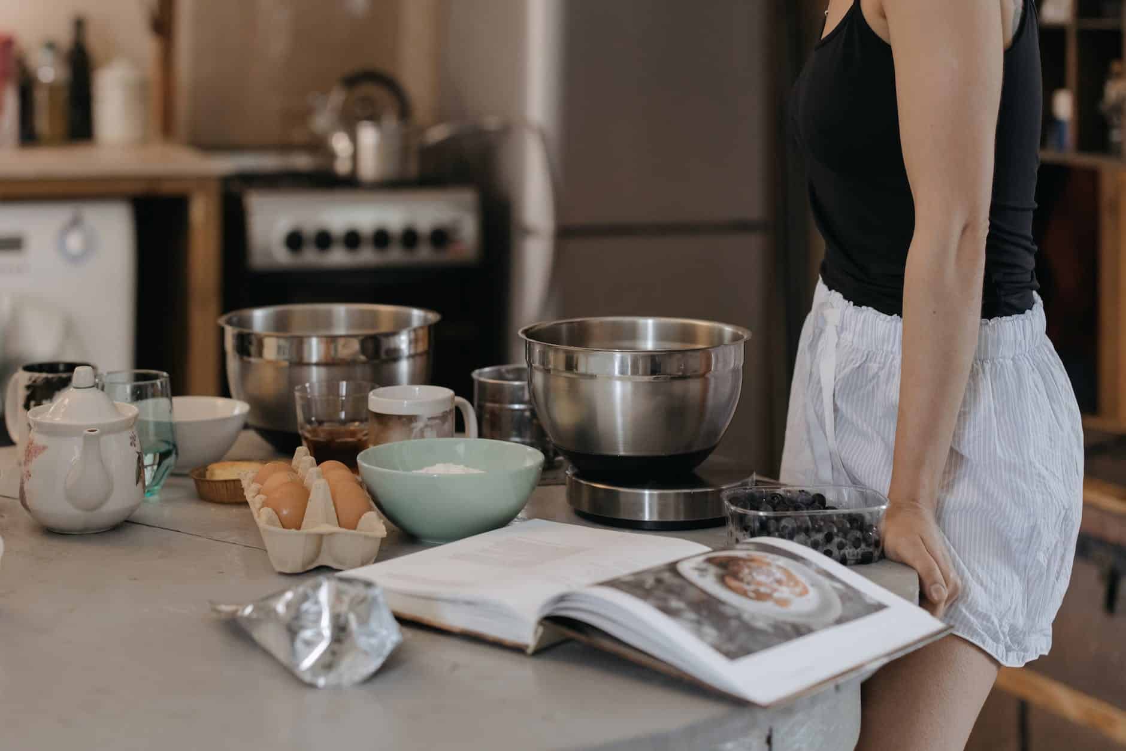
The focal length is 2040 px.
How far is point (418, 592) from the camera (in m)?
1.789
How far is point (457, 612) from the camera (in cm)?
176.4
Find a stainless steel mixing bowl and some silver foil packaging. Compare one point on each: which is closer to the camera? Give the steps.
Stainless steel mixing bowl: pixel (635, 390), depth ≈ 205.9 cm
Silver foil packaging: pixel (322, 629), depth ≈ 166.0 cm
Compare the depths: 166.0 < 205.9
Closer: silver foil packaging
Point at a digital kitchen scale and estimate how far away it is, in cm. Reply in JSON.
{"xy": [659, 497], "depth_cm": 206.0}
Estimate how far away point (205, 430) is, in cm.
228.3
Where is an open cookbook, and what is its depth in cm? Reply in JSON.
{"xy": [661, 605], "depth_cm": 168.9}
